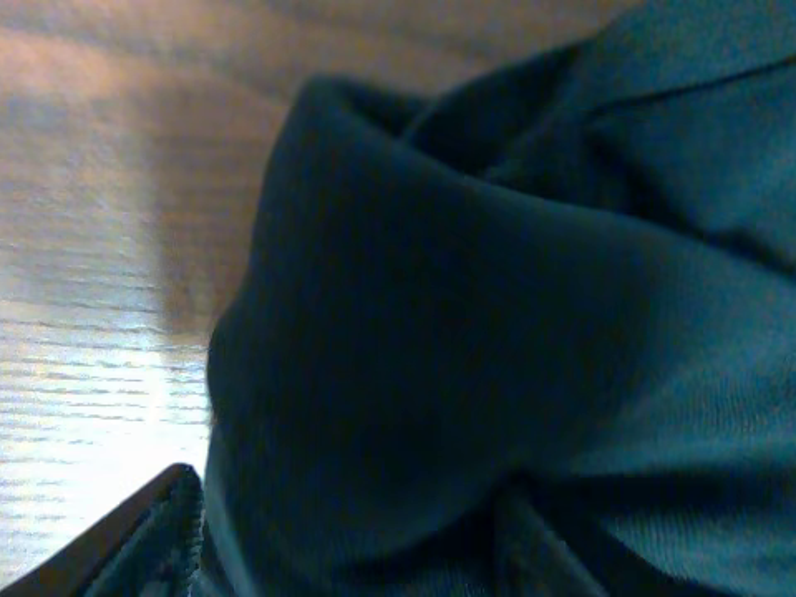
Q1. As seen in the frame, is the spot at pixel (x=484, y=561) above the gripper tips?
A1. No.

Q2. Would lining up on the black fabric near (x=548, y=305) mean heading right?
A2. Yes.

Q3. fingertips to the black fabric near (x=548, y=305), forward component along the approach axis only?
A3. 24 mm.

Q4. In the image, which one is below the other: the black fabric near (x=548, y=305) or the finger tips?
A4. The finger tips.

